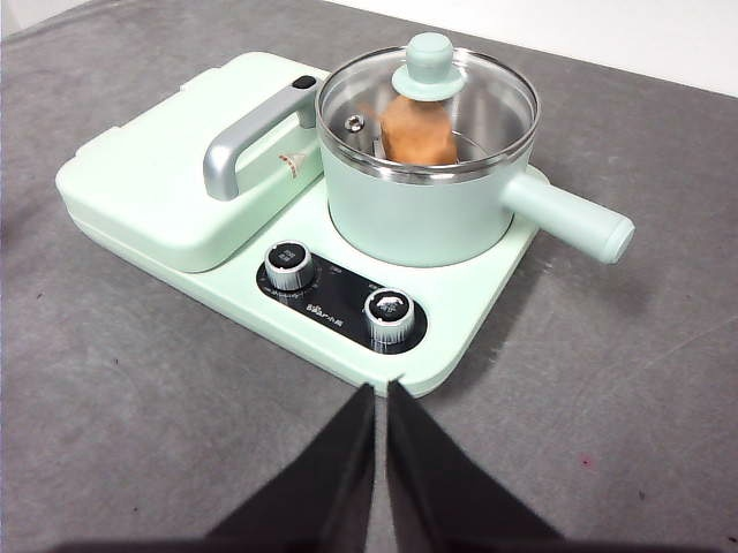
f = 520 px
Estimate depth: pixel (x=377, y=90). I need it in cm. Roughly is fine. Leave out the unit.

40

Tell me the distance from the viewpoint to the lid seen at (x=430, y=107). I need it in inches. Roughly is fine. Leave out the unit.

14

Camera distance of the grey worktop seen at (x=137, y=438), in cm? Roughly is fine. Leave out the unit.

36

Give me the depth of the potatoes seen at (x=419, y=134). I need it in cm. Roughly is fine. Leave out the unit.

36

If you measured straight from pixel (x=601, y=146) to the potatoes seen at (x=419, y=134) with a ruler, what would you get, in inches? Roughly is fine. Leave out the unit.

12

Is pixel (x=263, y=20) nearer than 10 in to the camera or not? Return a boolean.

False

